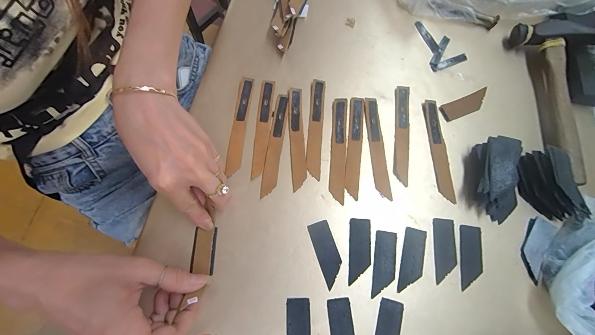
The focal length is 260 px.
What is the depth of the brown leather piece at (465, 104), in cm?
32.3
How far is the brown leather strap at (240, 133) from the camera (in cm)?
30.2
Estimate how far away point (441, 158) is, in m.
0.303
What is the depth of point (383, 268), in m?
0.264
